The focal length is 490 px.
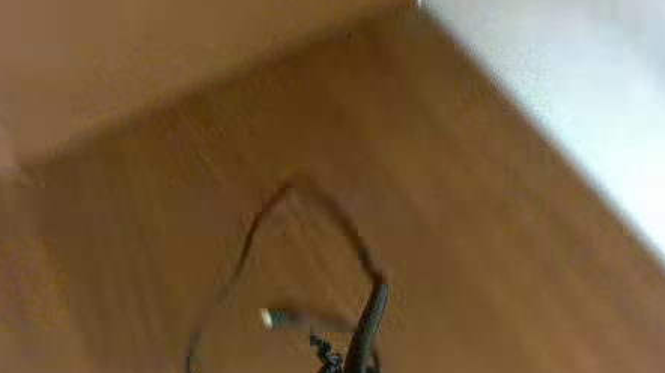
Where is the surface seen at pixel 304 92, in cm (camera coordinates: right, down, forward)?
(-2.6, -9.0, 48.2)

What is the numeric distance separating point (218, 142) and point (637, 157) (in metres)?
0.35

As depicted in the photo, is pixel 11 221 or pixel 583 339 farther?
pixel 11 221

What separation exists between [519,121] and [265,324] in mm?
304

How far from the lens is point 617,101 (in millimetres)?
373

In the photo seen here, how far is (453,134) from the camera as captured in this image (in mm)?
460

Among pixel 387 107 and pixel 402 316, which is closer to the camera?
pixel 402 316

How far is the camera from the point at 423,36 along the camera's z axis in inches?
20.55

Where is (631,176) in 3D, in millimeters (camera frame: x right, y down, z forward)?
(248, -8, 391)

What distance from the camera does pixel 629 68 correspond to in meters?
0.35

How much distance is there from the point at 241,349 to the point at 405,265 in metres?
0.14

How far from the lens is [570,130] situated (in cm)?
42.8

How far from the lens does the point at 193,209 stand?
41.7 centimetres

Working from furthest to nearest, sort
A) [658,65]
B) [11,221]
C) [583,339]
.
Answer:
[11,221], [583,339], [658,65]

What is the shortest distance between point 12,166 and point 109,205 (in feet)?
0.31

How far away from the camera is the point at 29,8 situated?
350 millimetres

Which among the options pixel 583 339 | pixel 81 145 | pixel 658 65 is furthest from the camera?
pixel 81 145

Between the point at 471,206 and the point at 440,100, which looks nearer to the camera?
the point at 471,206

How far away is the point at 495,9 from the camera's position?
44.8 cm

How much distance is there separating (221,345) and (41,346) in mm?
131

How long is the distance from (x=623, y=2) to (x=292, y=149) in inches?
11.05

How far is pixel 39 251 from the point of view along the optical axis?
1.301ft

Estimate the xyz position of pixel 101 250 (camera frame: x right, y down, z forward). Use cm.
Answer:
(-18.4, 5.2, 39.8)
